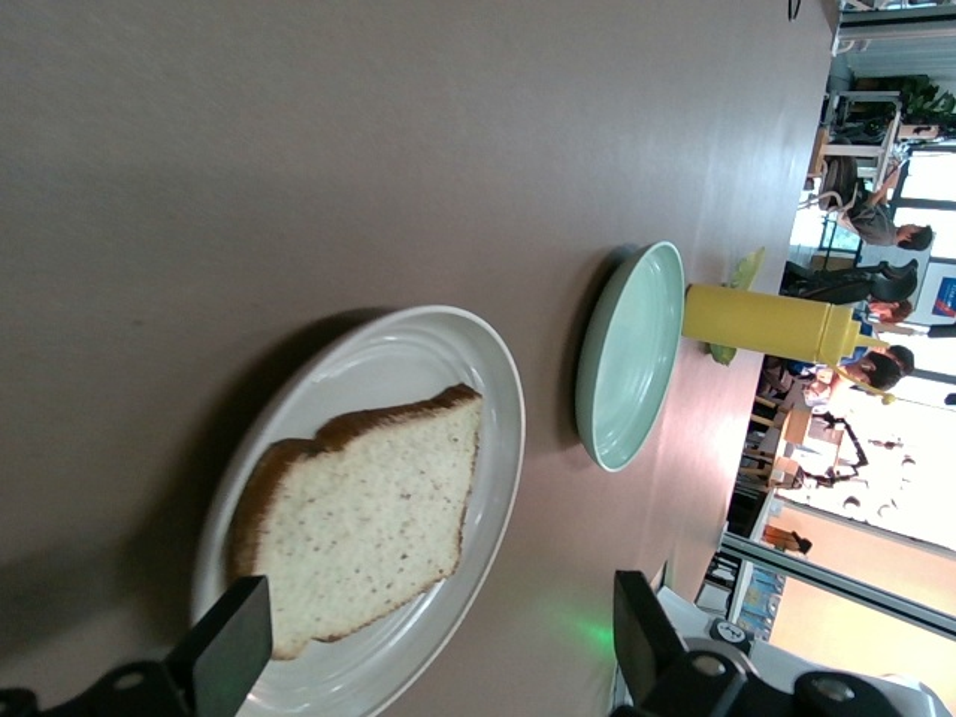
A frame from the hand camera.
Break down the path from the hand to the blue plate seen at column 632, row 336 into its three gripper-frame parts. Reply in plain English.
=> Approximately 14.5 cm right, 5.6 cm up and 36.7 cm forward.
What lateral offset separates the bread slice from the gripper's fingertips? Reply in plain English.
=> Probably 4.5 cm left.
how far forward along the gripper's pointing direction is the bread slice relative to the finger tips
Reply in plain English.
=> 7.8 cm in the pointing direction.
